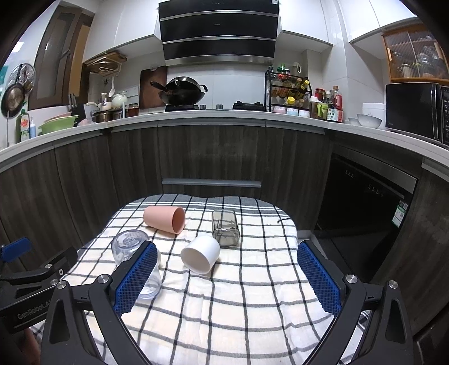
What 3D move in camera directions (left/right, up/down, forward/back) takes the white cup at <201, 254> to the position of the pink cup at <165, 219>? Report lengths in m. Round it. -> left by 0.11 m / up by 0.05 m / forward by 0.11 m
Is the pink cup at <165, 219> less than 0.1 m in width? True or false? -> true
